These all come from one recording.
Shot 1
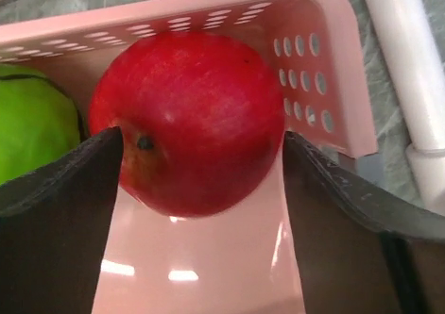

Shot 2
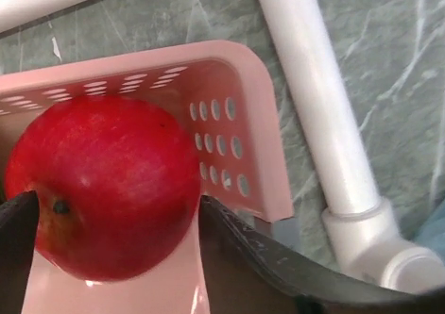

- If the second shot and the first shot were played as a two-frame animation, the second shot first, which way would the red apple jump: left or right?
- Right.
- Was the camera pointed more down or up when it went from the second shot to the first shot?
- Down.
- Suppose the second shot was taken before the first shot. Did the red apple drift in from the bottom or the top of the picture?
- The bottom.
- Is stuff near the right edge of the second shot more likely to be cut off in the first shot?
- Yes.
